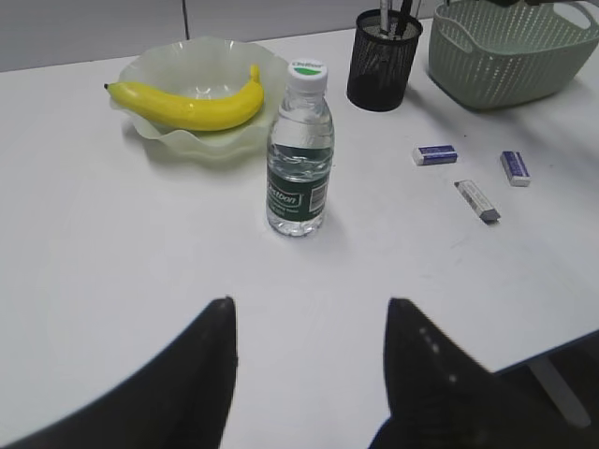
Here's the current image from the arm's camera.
**How far into the scene is the spot at pixel <158, 213>, counting from the camera? Use a full sentence.**
Looking through the camera, the spot at pixel <158, 213> is about 46.4 centimetres away.

**The spot at pixel <24, 354> is how far from the camera? Use a full sentence.**
The distance from the camera to the spot at pixel <24, 354> comes out to 35.8 centimetres.

**I want the one farther from the camera, the spot at pixel <594, 400> or the spot at pixel <470, 194>. Use a full sentence.**
Seen from the camera, of the spot at pixel <594, 400> and the spot at pixel <470, 194> the further one is the spot at pixel <594, 400>.

